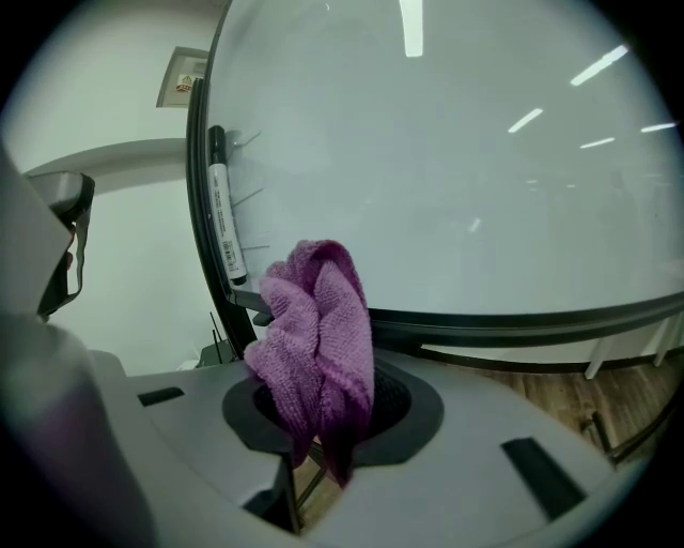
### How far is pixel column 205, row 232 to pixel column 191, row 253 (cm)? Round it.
82

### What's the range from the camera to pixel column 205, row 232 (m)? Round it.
0.17

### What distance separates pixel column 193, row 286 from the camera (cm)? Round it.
73

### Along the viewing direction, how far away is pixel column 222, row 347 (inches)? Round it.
26

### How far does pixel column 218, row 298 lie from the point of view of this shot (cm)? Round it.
19

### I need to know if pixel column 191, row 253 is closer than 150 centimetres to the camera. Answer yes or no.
yes

